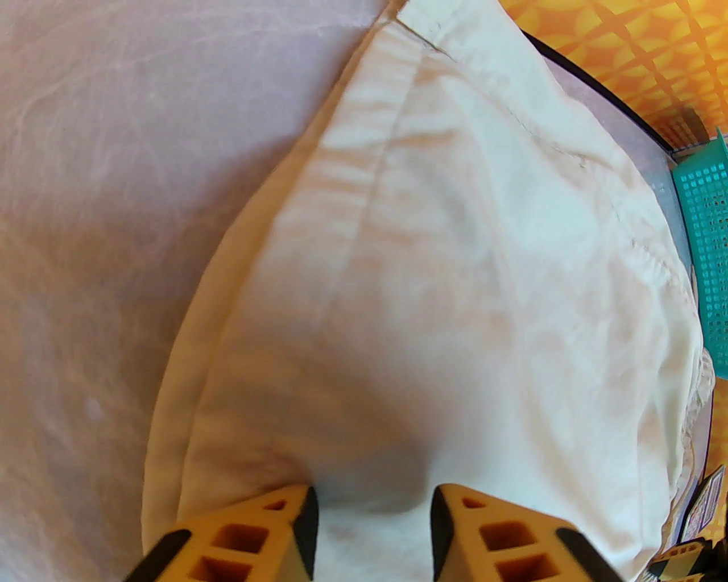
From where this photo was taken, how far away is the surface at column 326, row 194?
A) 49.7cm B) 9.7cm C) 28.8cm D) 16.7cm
B
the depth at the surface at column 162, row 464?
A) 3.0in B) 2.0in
A
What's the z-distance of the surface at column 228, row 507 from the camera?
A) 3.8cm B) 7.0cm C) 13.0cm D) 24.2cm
B
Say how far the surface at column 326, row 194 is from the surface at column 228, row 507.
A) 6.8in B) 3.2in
B
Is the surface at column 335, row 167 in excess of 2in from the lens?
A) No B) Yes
B
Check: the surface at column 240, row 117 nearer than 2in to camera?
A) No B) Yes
A
